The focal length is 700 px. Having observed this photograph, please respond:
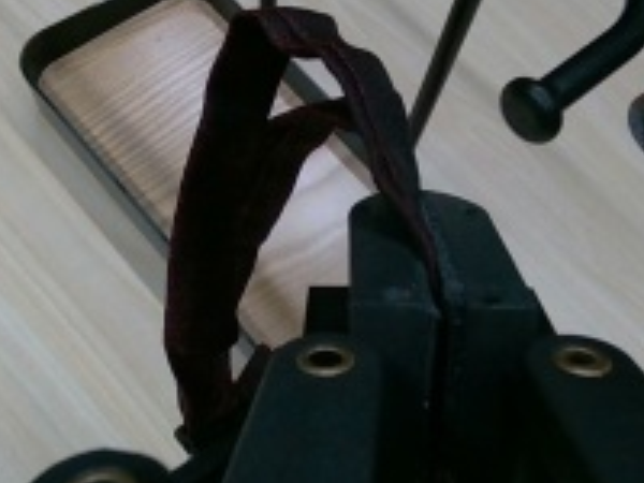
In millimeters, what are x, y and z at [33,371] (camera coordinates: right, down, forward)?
(-114, 51, 283)

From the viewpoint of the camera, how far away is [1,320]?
289 millimetres

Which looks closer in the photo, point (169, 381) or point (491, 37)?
point (169, 381)

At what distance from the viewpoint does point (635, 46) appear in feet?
0.442

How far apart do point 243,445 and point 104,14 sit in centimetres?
30.5

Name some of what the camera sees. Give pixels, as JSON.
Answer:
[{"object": "strap", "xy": [233, 172]}]

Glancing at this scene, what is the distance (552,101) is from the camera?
125mm

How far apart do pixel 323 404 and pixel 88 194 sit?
26.9cm

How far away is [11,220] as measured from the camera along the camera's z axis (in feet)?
1.000

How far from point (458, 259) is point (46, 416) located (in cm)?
23.4

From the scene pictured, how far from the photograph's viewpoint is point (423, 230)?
0.093 meters

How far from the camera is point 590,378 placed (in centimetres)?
7.0

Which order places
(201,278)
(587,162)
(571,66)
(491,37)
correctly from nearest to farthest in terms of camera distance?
(571,66) → (201,278) → (587,162) → (491,37)

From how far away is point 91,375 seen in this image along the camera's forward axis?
28.5cm

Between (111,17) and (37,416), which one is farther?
(111,17)

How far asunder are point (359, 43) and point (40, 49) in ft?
0.509

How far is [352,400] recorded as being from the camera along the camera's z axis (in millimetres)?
68

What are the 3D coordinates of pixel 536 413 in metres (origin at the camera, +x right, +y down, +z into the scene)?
(0.022, 0.017, 0.071)
